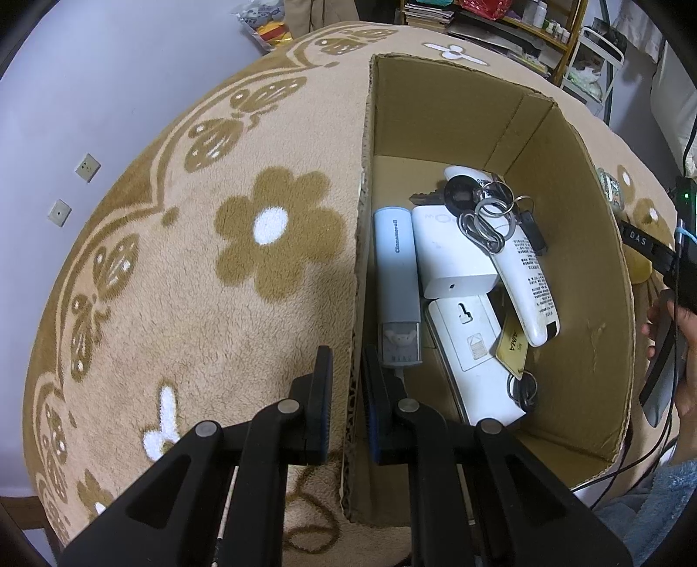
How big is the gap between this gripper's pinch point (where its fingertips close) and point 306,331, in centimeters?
6.2

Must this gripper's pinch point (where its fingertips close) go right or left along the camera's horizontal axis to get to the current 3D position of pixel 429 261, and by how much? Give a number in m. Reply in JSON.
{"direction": "right", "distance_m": 0.053}

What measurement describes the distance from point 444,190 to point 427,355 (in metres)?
0.118

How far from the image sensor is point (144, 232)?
22.9cm

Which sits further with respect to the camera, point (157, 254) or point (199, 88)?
point (199, 88)

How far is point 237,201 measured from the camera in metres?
0.224

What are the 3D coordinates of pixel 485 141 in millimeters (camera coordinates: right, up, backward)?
(120, 123, -183)

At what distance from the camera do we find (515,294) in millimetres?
138

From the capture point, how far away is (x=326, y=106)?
25.7 centimetres

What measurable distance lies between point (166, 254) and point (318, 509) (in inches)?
10.08

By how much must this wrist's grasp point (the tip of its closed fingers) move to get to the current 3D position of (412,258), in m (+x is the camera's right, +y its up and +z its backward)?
(0.044, 0.052, -0.041)

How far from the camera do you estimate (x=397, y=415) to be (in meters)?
0.074

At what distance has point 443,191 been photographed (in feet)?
0.592

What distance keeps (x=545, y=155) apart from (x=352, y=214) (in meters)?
0.169

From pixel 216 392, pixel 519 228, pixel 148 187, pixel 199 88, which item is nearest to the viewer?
pixel 519 228

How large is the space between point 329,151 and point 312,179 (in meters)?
0.038

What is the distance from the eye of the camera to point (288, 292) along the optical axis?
19.6cm

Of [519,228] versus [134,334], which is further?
[134,334]

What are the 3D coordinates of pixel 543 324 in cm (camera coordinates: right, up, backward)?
(12.0, -2.4, -12.9)

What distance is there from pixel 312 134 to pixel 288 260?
140mm

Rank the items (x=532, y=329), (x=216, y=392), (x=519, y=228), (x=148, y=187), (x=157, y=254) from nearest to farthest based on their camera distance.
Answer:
(x=532, y=329), (x=519, y=228), (x=216, y=392), (x=157, y=254), (x=148, y=187)

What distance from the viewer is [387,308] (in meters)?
0.166

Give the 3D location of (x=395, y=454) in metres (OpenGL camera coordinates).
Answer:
(0.014, -0.049, -0.065)

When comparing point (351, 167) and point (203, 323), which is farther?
point (351, 167)

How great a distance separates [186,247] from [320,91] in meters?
0.239

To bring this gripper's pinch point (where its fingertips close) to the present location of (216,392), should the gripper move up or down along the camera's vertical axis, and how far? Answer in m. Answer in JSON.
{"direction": "down", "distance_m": 0.047}

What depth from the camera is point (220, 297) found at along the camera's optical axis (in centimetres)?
19.8
